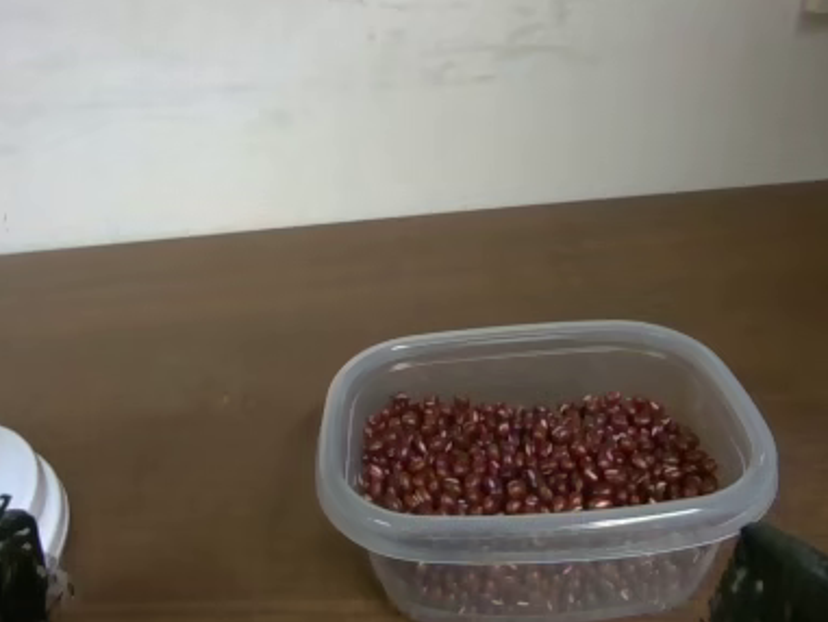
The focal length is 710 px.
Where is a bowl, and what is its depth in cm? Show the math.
Pixel: (544, 568)
Opposite edges: (318, 491), (777, 458)
Apparent span = sqrt((777 - 318)**2 + (491 - 458)**2) = 460 px
Physical span ~ 15.5 cm
Depth = focal length * physical span / apparent span = 710 * 15.5 / 460 = 23.9 cm
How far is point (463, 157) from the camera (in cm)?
60.1
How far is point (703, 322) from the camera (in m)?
0.44
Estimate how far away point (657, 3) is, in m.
0.54
